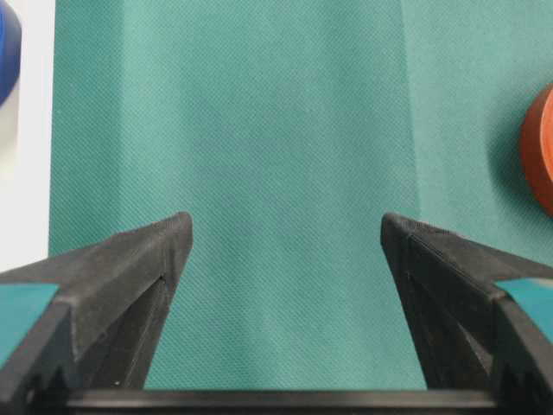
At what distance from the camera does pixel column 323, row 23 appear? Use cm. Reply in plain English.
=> The camera sees pixel column 323, row 23 at a depth of 23.3 cm.
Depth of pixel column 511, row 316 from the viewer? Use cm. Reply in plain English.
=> The z-distance from the camera to pixel column 511, row 316 is 8.9 cm.
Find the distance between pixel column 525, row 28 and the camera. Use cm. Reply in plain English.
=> Seen from the camera, pixel column 525, row 28 lies at a depth of 23.1 cm.
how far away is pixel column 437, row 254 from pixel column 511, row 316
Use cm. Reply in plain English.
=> Pixel column 511, row 316 and pixel column 437, row 254 sit about 3.2 cm from each other.
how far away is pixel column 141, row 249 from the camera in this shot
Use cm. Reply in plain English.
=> In this image, the depth of pixel column 141, row 249 is roughly 12.6 cm.
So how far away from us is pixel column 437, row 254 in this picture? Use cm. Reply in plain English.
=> The distance between the lens and pixel column 437, row 254 is 12.1 cm.
